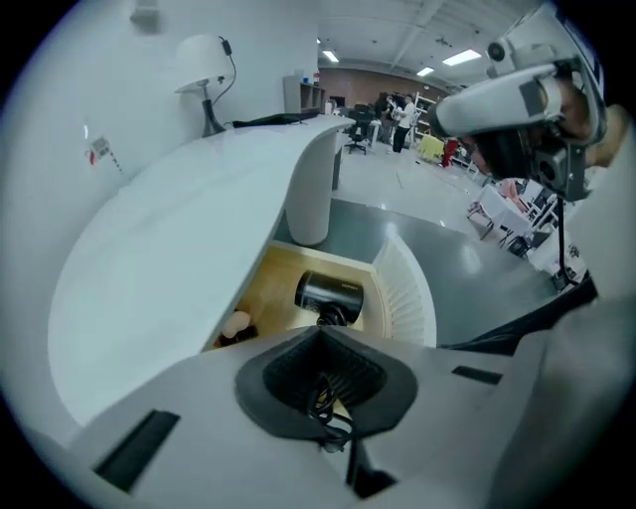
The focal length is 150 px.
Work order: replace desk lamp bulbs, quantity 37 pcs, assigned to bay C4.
From where the camera is, is the surface at (338, 189) the more distant one compared to the surface at (324, 306)? Format: JSON
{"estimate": true}

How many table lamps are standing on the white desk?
One lamp

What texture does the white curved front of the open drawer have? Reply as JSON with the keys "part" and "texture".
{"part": "drawer front", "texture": "ribbed"}

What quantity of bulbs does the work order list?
37 pcs

which is deeper the spot located at (331, 291) or the open drawer located at (271, 283)
Format: JSON
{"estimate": "open drawer"}

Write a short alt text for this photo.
Fisheye view of a curved white desk with an open drawer

